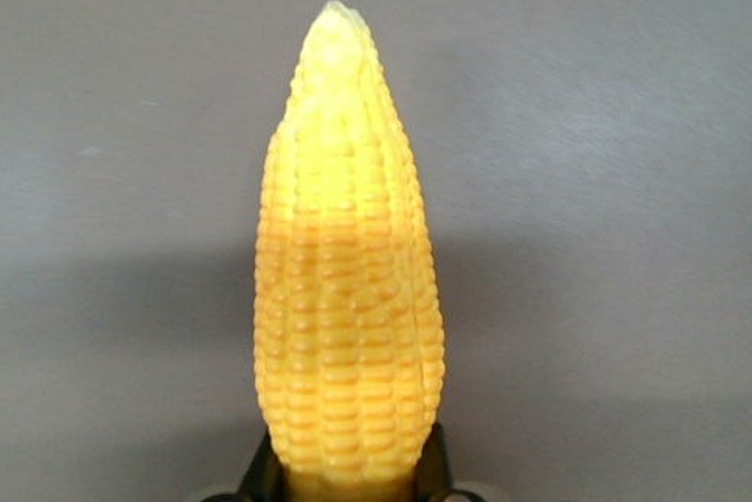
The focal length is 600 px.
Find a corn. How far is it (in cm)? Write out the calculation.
Position in the image: (348, 327)
Endpoints: (255, 303), (437, 303)
Size in pixels = 437 - 255 = 182 px
True size ≈ 4.3 cm
Depth = focal length × true size / size in pixels = 600 × 4.3 / 182 = 14.2 cm
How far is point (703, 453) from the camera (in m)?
0.178
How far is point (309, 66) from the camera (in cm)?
13.9
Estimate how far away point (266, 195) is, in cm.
14.3
